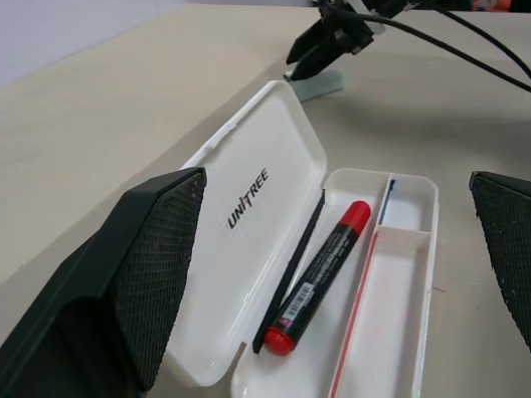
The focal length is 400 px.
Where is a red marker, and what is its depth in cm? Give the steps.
Position in the image: (296, 313)
Endpoints: (305, 269), (330, 284)
Size in pixels = √((330 - 305)² + (284 - 269)²) = 29 px
Real size ≈ 1.6 cm
Depth = focal length × real size / size in pixels = 400 × 1.6 / 29 = 22.1 cm
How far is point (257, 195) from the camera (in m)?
0.247
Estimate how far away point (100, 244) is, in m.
0.064
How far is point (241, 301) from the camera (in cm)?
21.6
